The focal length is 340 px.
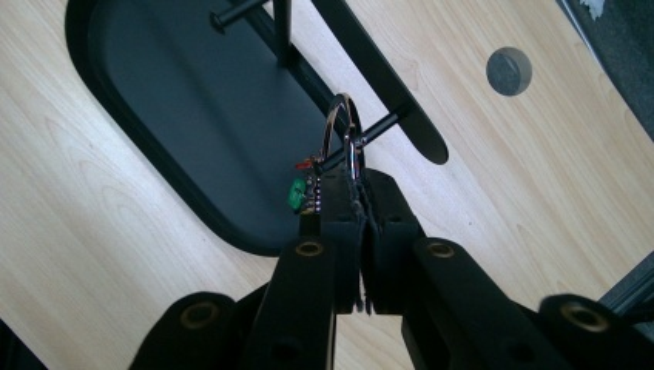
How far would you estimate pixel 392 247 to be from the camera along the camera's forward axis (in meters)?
0.081

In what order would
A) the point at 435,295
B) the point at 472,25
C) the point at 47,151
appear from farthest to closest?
the point at 472,25 → the point at 47,151 → the point at 435,295

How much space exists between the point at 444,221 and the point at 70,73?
0.373m

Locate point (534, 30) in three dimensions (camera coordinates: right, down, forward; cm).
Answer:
(21.4, -15.9, 34.3)

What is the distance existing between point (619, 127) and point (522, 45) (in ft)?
0.457

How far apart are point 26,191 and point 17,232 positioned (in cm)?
3.6

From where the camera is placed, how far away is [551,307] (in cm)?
5.8

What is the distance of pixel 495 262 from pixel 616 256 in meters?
0.140

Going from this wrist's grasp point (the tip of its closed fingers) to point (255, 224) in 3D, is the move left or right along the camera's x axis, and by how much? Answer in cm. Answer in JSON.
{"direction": "left", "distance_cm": 7.5}

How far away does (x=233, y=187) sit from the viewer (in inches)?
12.16

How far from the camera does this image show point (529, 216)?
1.134ft

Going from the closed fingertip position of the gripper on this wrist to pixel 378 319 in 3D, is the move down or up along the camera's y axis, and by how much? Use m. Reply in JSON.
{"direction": "down", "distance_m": 0.127}

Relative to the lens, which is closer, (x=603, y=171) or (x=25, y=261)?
(x=25, y=261)

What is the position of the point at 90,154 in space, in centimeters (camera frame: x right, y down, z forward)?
(-21.1, -2.7, 29.7)

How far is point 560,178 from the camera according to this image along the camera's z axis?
349mm

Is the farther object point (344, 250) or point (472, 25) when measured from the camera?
point (472, 25)

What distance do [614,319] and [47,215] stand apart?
1.246 ft

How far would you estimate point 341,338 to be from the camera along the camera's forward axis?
12.80 inches

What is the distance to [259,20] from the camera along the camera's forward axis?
0.307 m

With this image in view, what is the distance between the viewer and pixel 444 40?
1.089 feet

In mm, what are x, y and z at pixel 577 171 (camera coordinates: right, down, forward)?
(265, -14, 351)

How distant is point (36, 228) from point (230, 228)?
0.552 feet

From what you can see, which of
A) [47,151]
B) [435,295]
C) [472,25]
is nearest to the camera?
[435,295]

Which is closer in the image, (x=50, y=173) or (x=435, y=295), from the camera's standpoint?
(x=435, y=295)

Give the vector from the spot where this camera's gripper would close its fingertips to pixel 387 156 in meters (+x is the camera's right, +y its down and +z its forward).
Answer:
(0.051, -0.034, 0.215)

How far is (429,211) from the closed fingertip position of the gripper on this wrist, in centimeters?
24.1

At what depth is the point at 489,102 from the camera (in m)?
0.338
